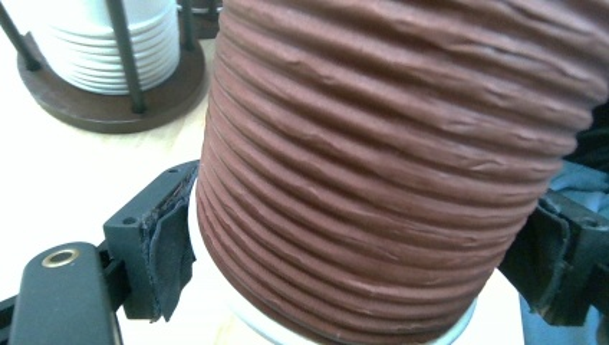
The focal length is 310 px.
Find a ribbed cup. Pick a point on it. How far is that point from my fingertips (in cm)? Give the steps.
Where the fingertips would meet: pixel (331, 193), depth ≈ 11.4 cm
Ribbed cup: pixel (388, 166), depth ≈ 4.7 cm
Ahead = object depth - fingertip depth = 4.7 - 11.4 = -6.7 cm
Right of the fingertips ≈ 0.3 cm
Down from the fingertips ≈ -0.8 cm
Distance = sqrt(ahead^2 + right^2 + down^2) = sqrt((-6.7)^2 + 0.3^2 + (-0.8)^2) = 6.8 cm
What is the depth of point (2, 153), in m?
0.166
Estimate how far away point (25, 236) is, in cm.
15.1
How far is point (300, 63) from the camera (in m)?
0.046
